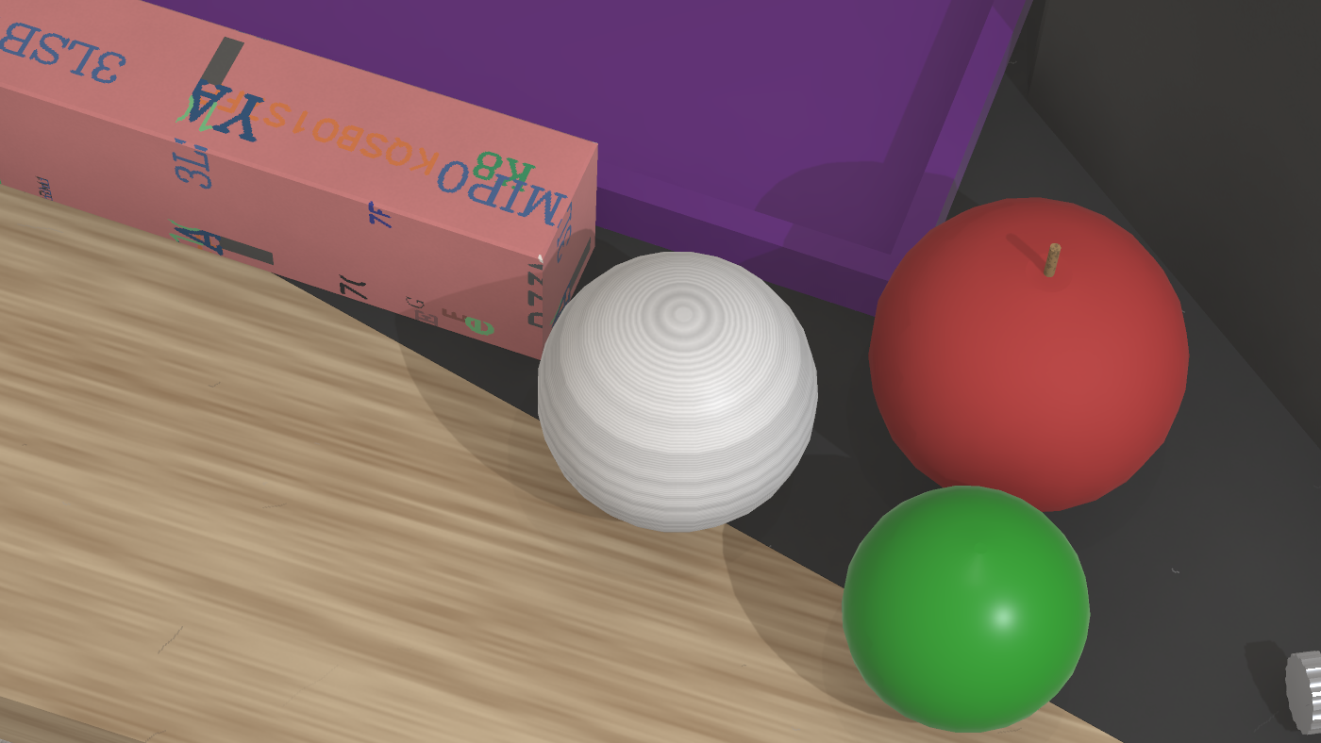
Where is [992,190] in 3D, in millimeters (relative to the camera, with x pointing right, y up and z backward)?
(87, 48, -794)

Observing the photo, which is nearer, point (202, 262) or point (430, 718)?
point (430, 718)

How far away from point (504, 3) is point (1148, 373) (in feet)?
0.727

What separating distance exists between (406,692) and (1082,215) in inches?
7.68

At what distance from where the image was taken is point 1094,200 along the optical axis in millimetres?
794

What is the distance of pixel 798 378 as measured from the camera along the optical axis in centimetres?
69.9

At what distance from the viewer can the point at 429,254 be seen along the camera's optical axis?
737 millimetres

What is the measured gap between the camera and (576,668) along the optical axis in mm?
714

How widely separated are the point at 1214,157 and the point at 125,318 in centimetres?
27.5

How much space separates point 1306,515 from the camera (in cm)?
74.4

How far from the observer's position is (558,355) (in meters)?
0.701

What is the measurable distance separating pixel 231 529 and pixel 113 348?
0.062 m

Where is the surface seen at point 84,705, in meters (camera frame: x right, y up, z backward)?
(-0.134, -0.078, -0.704)

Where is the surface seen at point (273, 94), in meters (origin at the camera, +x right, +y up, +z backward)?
(-0.096, 0.068, -0.745)

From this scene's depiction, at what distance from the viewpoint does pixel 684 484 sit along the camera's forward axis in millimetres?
691

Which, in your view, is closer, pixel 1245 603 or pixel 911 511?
pixel 911 511

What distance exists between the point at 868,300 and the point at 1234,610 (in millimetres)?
121

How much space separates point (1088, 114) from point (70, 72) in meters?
0.260

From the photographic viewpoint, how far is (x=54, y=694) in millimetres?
706

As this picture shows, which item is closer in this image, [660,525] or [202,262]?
[660,525]

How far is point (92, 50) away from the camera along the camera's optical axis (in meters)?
0.750
